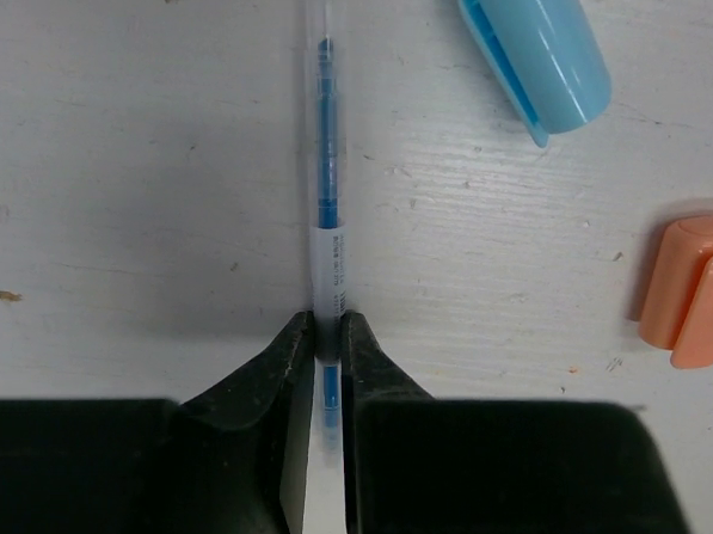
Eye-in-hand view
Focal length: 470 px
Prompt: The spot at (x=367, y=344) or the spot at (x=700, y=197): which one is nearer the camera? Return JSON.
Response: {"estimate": "spot at (x=367, y=344)"}

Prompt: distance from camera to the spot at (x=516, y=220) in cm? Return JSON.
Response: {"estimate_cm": 13.4}

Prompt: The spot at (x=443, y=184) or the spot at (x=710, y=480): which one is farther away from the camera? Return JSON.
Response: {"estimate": "spot at (x=710, y=480)"}

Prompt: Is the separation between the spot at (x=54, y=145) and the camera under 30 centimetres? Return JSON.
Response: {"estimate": true}

